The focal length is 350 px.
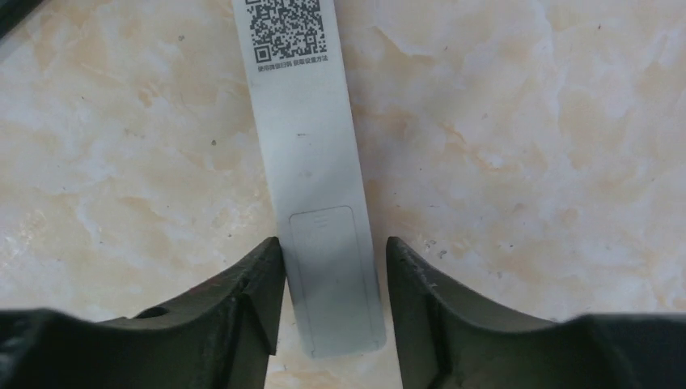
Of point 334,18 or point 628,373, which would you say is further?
point 334,18

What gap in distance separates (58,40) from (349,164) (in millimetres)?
131

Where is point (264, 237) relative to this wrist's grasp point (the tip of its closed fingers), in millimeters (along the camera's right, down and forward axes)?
(-31, -3, 6)

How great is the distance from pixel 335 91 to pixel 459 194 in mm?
69

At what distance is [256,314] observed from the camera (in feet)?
0.32

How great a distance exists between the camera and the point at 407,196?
0.15 metres

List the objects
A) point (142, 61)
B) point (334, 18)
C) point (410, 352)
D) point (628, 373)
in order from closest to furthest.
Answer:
point (628, 373) → point (410, 352) → point (334, 18) → point (142, 61)

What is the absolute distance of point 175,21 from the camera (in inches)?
5.54

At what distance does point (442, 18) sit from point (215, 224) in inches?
5.06

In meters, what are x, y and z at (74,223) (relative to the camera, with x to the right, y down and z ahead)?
(-0.120, 0.012, 0.155)

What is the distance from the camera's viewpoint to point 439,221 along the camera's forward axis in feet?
0.50

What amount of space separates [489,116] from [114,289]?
18.4 centimetres

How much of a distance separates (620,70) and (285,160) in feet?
0.46

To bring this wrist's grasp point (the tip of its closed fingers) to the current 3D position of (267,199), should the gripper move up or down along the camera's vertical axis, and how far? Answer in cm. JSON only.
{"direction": "up", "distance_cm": 1.9}

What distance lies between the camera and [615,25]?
0.458ft

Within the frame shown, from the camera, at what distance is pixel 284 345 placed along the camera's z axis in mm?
163

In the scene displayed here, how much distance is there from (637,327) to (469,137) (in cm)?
12.2

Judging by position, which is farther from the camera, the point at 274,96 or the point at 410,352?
the point at 274,96

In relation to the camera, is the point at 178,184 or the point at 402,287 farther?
the point at 178,184

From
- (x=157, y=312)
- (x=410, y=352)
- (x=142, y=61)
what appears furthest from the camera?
(x=142, y=61)

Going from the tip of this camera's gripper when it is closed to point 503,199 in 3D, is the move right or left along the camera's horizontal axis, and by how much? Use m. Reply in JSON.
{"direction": "right", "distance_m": 0.074}

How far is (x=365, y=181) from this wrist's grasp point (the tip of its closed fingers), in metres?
0.03

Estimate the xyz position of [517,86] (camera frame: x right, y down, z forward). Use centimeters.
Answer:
(7.2, -4.6, 14.4)

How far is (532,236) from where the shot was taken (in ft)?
0.51

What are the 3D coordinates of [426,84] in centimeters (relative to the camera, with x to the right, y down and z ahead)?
(3.4, -4.6, 14.4)

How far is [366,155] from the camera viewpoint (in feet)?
0.49

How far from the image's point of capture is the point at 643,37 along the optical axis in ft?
0.46
